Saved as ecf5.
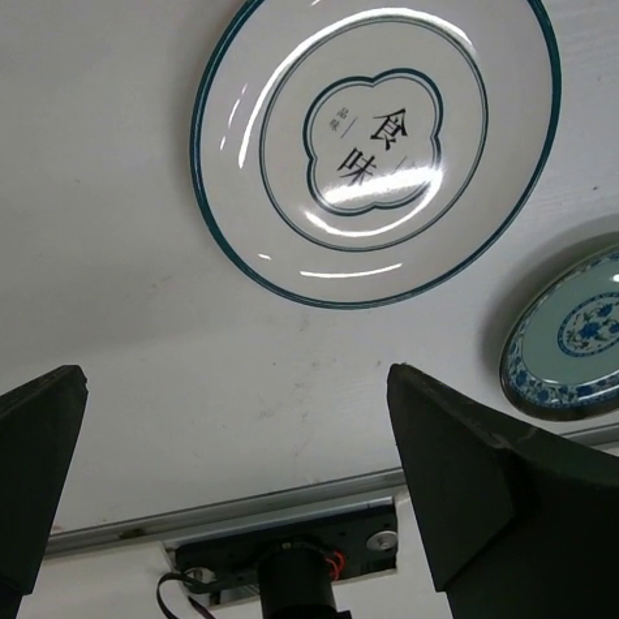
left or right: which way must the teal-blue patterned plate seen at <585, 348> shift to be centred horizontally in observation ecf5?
left
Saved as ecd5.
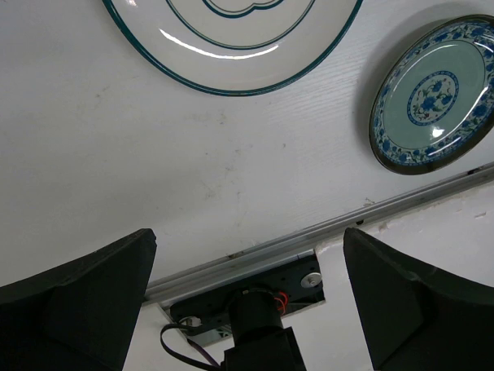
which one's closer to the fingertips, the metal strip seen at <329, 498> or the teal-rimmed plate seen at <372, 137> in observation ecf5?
teal-rimmed plate
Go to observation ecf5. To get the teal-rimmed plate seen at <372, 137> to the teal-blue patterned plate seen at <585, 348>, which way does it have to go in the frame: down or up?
down
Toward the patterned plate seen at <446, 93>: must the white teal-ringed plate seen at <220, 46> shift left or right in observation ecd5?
right
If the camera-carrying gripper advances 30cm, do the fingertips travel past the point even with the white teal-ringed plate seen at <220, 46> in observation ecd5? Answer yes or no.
yes
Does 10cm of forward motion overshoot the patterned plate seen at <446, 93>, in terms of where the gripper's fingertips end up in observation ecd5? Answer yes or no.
no
